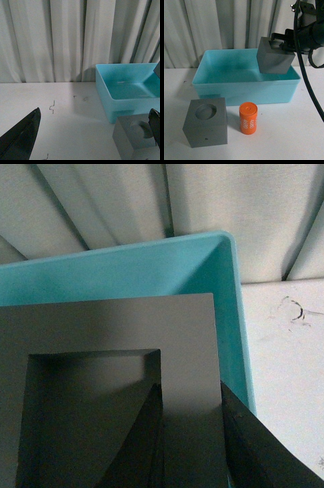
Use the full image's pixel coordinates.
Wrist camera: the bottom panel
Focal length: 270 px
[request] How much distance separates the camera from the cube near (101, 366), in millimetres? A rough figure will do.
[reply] Roughly 106 millimetres.
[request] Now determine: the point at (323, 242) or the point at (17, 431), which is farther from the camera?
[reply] The point at (323, 242) is the farther one.
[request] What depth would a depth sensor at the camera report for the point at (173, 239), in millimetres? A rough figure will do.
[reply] The depth is 222 millimetres.
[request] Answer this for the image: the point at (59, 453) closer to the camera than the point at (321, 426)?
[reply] Yes.
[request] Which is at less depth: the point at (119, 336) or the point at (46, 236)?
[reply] The point at (119, 336) is nearer the lens.
